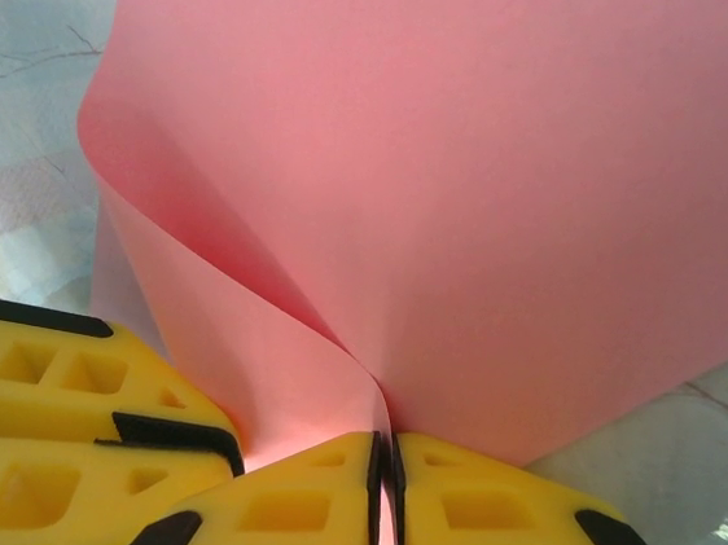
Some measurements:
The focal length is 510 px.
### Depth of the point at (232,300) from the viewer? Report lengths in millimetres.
The camera is 98 millimetres from the point at (232,300).

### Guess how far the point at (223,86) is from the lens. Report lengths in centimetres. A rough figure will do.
Its depth is about 8 centimetres.

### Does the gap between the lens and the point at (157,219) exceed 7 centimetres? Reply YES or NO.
YES

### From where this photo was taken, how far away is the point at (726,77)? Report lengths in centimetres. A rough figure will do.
Its depth is about 4 centimetres.

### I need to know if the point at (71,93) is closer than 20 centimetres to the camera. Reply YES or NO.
YES

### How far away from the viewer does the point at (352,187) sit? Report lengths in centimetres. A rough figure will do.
I'd say 7 centimetres.

